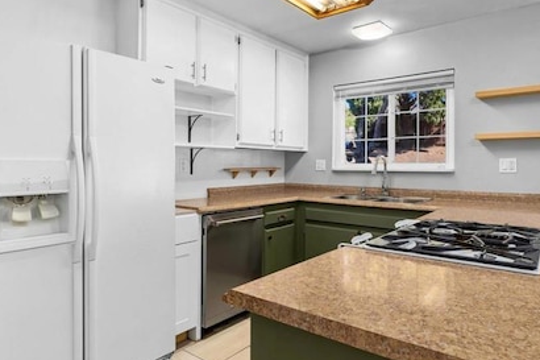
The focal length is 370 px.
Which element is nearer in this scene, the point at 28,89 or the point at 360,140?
the point at 28,89

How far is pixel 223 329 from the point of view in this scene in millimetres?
2759

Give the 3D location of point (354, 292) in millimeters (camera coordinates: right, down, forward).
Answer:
(198, 258, 865)

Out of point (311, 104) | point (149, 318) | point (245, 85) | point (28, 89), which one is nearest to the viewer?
point (28, 89)

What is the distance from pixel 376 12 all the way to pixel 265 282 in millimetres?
2659

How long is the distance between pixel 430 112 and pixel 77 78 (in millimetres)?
2871

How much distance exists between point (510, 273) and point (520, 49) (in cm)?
254

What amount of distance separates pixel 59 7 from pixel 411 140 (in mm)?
3019

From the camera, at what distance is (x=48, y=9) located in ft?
7.67

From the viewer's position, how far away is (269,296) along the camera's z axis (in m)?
0.85

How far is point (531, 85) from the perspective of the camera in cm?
273

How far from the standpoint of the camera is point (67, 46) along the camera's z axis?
1.73 metres

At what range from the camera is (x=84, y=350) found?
5.97 feet

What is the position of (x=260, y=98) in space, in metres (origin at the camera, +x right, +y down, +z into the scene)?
(-0.09, -0.76, 3.38)

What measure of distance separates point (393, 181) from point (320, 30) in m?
1.55

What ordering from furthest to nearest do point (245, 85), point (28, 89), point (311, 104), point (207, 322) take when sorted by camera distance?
point (311, 104) > point (245, 85) > point (207, 322) > point (28, 89)

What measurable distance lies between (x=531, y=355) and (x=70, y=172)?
179 cm

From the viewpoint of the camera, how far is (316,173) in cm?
399

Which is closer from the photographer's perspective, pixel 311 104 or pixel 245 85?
pixel 245 85

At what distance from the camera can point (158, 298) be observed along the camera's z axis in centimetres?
212

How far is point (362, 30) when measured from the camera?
291 cm

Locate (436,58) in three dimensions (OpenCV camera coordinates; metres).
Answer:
(1.47, -1.07, 3.17)

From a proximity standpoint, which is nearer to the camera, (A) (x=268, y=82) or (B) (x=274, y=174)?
(A) (x=268, y=82)
